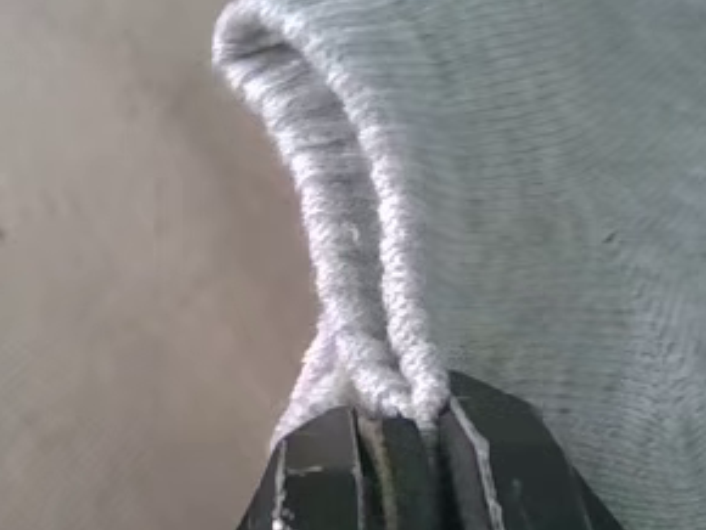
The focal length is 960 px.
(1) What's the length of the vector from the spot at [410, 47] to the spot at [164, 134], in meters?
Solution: 0.033
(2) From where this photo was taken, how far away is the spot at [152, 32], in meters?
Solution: 0.131
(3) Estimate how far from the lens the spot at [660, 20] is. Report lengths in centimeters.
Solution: 13.4
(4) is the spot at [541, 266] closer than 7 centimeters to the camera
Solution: No
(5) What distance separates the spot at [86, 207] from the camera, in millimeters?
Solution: 115
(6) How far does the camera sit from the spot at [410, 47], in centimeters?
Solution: 10.6
